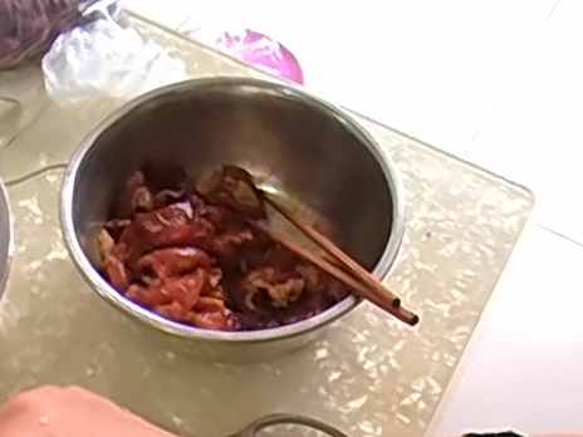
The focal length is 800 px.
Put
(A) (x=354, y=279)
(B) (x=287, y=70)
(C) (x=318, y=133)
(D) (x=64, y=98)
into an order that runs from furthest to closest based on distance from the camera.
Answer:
(B) (x=287, y=70)
(D) (x=64, y=98)
(C) (x=318, y=133)
(A) (x=354, y=279)

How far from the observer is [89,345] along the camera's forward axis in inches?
24.26

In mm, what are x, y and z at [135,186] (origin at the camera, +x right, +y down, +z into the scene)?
(-131, -27, 668)

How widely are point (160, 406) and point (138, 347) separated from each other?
0.168 feet

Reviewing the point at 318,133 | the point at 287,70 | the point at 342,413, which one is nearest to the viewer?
the point at 342,413

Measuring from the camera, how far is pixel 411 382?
0.622 metres

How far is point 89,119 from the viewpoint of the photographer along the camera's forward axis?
2.582 feet

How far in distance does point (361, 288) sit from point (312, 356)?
116 millimetres

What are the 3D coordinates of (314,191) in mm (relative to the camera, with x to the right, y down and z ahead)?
(21, -24, 708)

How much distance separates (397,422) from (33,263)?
0.321m

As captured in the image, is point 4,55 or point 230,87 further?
point 4,55

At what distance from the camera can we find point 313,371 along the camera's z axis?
2.041ft

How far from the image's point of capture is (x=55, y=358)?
603 millimetres

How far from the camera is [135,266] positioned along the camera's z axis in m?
0.614

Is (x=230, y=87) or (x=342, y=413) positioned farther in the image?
(x=230, y=87)

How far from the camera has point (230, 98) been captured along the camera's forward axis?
2.222 feet

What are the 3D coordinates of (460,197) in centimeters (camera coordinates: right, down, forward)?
(15.8, -1.9, 74.9)

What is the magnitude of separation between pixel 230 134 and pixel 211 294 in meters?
0.162

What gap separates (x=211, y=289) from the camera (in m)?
0.607

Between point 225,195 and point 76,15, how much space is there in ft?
0.860

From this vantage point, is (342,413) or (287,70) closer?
(342,413)

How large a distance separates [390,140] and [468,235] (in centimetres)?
12.7

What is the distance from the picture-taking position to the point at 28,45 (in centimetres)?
78.7
